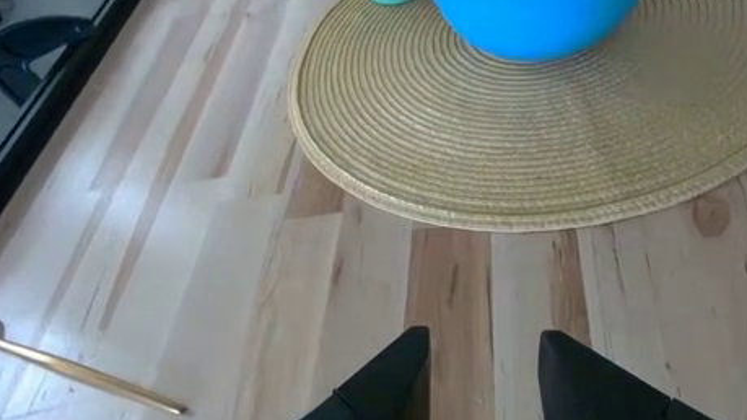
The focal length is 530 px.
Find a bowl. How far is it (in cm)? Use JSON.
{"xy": [528, 21], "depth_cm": 30.5}
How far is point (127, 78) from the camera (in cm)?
46.8
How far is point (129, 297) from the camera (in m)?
0.31
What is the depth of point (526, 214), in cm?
28.2
